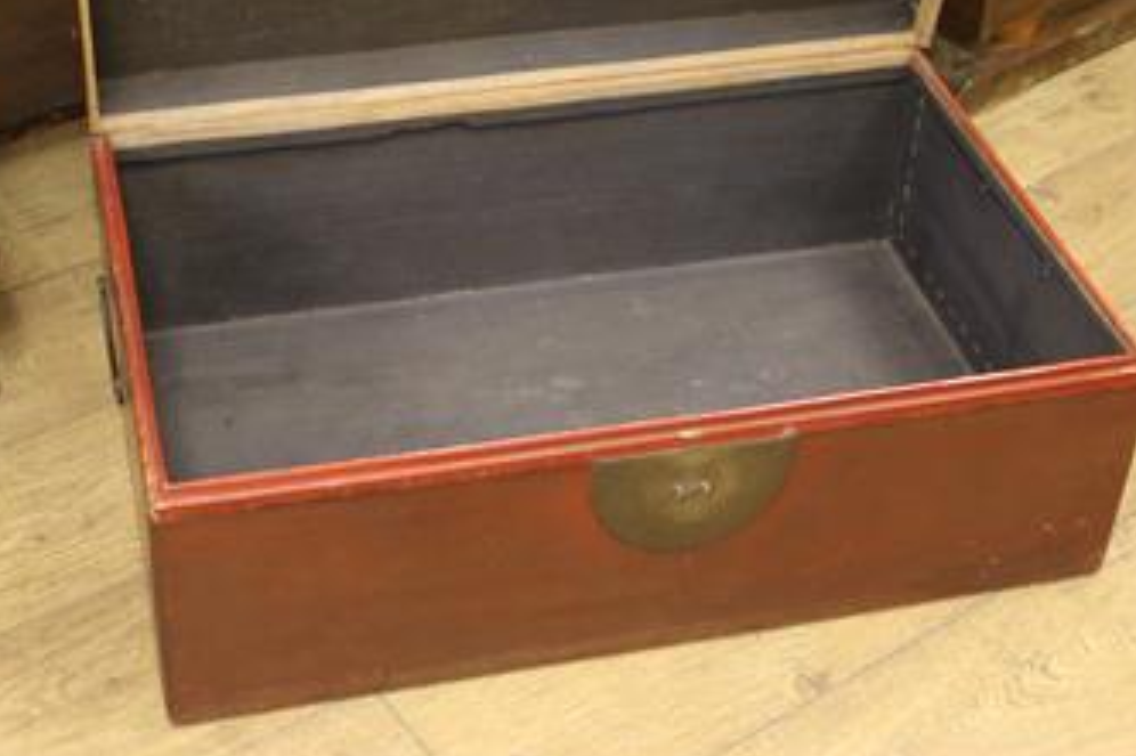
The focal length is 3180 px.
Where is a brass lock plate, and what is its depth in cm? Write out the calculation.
Pixel: (689, 490)
Opposite edges: (597, 511), (795, 456)
Size in the image = √((795 − 597)² + (511 − 456)²) = 205 px
Real size ≈ 14.8 cm
Depth = focal length × real size ÷ size in the image = 3180 × 14.8 ÷ 205 = 229.6 cm
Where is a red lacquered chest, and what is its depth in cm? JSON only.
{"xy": [566, 135], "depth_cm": 263.0}
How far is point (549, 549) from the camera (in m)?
2.29
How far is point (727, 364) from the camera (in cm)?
264.1
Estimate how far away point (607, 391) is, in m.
2.60
